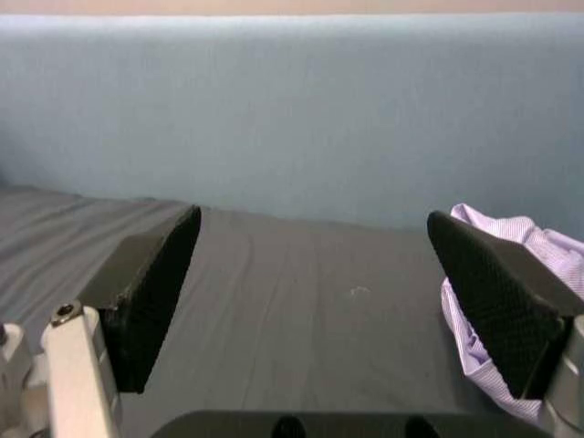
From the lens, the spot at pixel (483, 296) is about 97 mm away.
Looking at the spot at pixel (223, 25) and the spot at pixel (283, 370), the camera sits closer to the spot at pixel (283, 370).
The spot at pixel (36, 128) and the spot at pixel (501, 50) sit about 1066 mm from each other.
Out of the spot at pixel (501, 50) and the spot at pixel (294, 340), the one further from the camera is the spot at pixel (501, 50).
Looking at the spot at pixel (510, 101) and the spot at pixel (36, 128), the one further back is the spot at pixel (36, 128).
